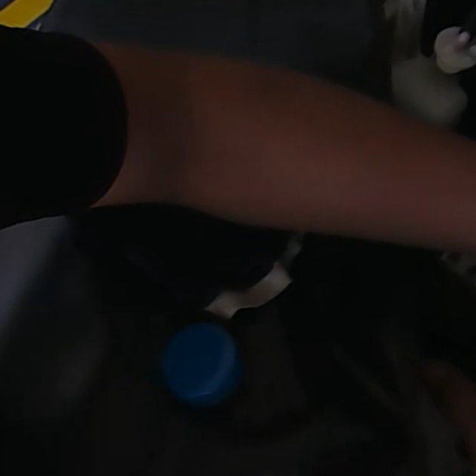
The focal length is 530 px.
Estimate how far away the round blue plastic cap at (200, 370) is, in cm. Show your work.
Edges: (200, 323), (200, 407)
Physical span ≈ 4.5 cm
Span in the image = 407 − 323 = 84 px
Depth = focal length × physical span ÷ span in the image = 530 × 4.5 ÷ 84 = 28.4 cm
